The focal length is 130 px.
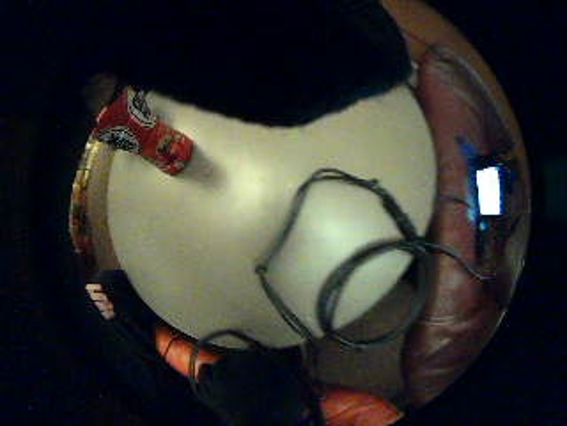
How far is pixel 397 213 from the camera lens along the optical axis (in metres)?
0.138

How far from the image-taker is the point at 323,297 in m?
0.137

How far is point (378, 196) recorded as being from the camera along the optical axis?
0.507ft

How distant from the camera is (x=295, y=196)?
0.158 metres

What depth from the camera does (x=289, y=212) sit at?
156mm

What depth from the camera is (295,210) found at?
15.1 centimetres
